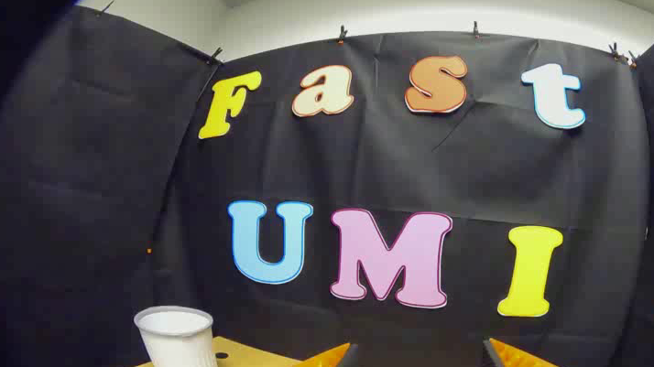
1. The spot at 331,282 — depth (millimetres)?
~868 mm
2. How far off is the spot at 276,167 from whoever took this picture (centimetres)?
~102.7 cm
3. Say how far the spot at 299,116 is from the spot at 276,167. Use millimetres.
~216 mm
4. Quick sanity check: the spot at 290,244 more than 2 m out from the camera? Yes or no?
No
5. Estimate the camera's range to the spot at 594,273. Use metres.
~0.519 m
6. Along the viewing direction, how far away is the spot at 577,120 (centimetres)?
~62.6 cm
